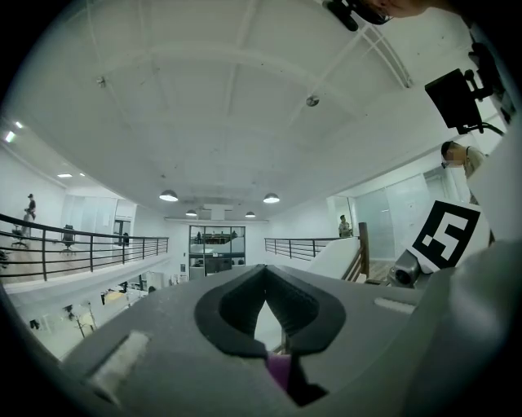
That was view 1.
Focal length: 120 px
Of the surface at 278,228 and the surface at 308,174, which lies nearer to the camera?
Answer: surface at 308,174
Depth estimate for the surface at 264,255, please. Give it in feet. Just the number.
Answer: 24.6
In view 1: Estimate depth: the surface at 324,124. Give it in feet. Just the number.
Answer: 8.1
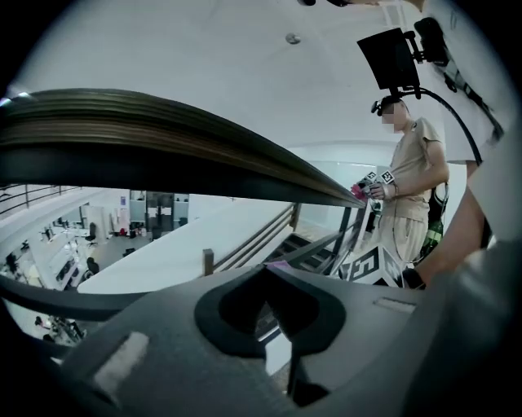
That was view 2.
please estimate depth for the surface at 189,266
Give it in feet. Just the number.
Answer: 5.1
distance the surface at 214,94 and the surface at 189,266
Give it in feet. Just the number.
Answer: 14.2
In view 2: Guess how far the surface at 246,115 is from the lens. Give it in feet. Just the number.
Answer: 12.1
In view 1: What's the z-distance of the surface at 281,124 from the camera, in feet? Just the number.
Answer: 8.5
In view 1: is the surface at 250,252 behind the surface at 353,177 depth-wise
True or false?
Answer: True.
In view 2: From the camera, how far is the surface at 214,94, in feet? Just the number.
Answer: 9.0
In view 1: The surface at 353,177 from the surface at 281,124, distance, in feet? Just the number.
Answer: 6.7
